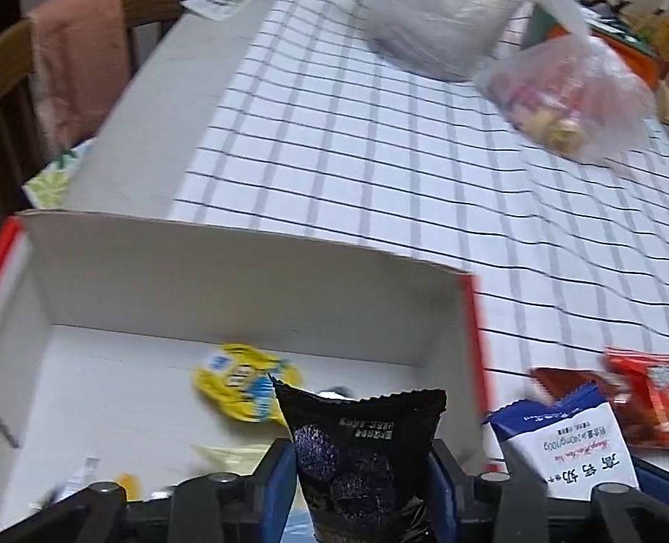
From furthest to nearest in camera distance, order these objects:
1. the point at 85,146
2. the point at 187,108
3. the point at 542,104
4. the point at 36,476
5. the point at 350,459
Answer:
the point at 85,146 → the point at 542,104 → the point at 187,108 → the point at 36,476 → the point at 350,459

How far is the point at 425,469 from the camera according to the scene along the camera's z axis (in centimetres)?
12.9

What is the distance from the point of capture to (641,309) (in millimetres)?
488

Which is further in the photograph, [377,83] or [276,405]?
[377,83]

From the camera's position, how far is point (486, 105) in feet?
2.23

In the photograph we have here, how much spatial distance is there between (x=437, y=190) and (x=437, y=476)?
450 millimetres

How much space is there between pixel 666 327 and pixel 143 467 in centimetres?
49.5

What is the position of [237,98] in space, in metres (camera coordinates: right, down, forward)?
(-0.108, -0.194, 0.579)

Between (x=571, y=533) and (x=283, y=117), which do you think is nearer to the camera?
(x=571, y=533)

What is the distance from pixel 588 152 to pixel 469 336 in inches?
18.35

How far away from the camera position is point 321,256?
0.31 meters

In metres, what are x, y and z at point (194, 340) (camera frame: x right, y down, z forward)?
(-0.098, 0.047, 0.370)

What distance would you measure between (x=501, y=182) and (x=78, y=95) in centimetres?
61.7

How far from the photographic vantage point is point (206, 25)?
700mm

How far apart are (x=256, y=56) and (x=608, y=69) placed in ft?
1.42

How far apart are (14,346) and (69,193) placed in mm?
205

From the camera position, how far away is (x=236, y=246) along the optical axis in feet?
1.01

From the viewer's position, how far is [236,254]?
1.027 ft

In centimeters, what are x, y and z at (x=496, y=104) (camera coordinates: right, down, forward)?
(21.3, -22.6, 68.1)

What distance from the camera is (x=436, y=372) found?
34.6 cm

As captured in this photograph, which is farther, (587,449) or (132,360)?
(132,360)

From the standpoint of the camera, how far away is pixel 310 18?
750 millimetres

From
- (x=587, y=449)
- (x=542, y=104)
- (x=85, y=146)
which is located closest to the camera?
(x=587, y=449)
